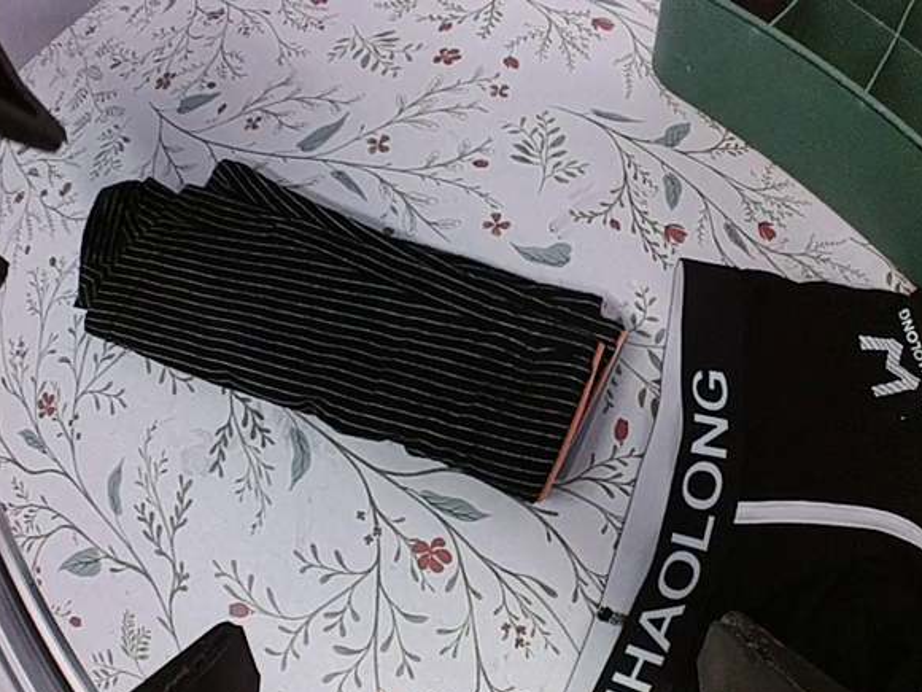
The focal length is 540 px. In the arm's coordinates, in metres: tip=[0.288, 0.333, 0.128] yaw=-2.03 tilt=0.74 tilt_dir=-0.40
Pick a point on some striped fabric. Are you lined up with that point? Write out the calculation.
Striped fabric: at (431, 350)
Where the gripper would land if it went straight down: (493, 594)
Gap right in the picture ≈ -0.022 m
Gap up in the picture ≈ 0.096 m
Picture right, in the arm's axes = (cos(yaw), sin(yaw)) = (cos(-2.03), sin(-2.03)) = (-0.443, -0.896)
Picture up, in the arm's axes = (-sin(yaw), cos(yaw)) = (0.896, -0.443)
Move = gap right × picture right + gap up × picture up = -0.022 × (-0.443, -0.896) + 0.096 × (0.896, -0.443) = (0.096, -0.023) m
New position = tip + move = (0.288, 0.333) + (0.096, -0.023) = (0.384, 0.310) m
Length of the move = √(0.096² + (-0.023)²) = 0.099 m
Lined up (within 0.02 m)? 0.099 ≥ 0.02, so no
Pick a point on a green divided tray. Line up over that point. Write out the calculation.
Green divided tray: at (852, 91)
Where the gripper would land if it went straight down: (493, 594)
Gap right in the picture ≈ 0.167 m
Gap up in the picture ≈ 0.190 m
Picture right, in the arm's axes = (cos(yaw), sin(yaw)) = (cos(-2.03), sin(-2.03)) = (-0.443, -0.896)
Picture up, in the arm's axes = (-sin(yaw), cos(yaw)) = (0.896, -0.443)
Move = gap right × picture right + gap up × picture up = 0.167 × (-0.443, -0.896) + 0.190 × (0.896, -0.443) = (0.096, -0.234) m
New position = tip + move = (0.288, 0.333) + (0.096, -0.234) = (0.384, 0.099) m
Length of the move = √(0.096² + (-0.234)²) = 0.253 m
Already lined up (within 0.02 m)? 0.253 ≥ 0.02, so no
